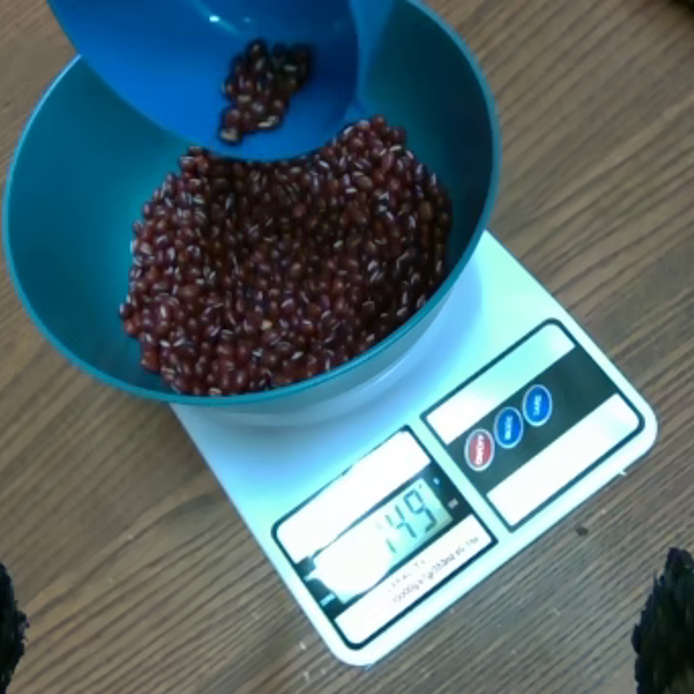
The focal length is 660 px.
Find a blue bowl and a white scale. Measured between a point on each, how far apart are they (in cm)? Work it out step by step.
Blue bowl: at (98, 153), depth ≈ 26.0 cm
White scale: at (395, 491), depth ≈ 25.5 cm
Offset in the image plane ≈ 17.6 cm
Depth offset = 26.0 − 25.5 = 0.5 cm
Distance = √(offset in the image plane² + depth offset²) = √(17.6² + 0.5²) = 17.6 cm
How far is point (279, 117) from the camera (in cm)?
20.4
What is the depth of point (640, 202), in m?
0.300
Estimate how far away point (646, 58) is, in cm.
32.6
